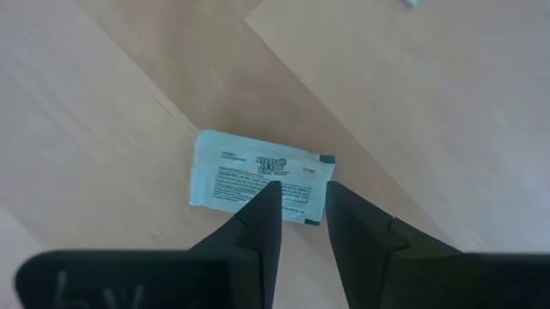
**Please give distance of the spot at column 342, row 202 from the spot at column 171, row 140. In cm, please. No need to be exact. Number only.**
8

**Tell me the distance from the viewpoint to the spot at column 228, row 53. In cm, please. No need to be exact. Number only.**
13

**what's the real distance the spot at column 186, row 196 to the spot at column 225, row 100
In cm, please. No need to be exact. Number only.**
5

**Which is nearer in depth, the spot at column 342, row 202 or the spot at column 232, row 23?**
spot at column 342, row 202

**Straight-line distance, the spot at column 228, row 53 to the spot at column 248, row 177? In cm, please. No need to be exact. Number only.**
6

**How far does the camera sit from the spot at column 171, row 140? In cm, please. No need to be exact. Number only.**
13

**Let me know the depth of the spot at column 186, row 196. In cm, please. No need to be exact. Number only.**
13

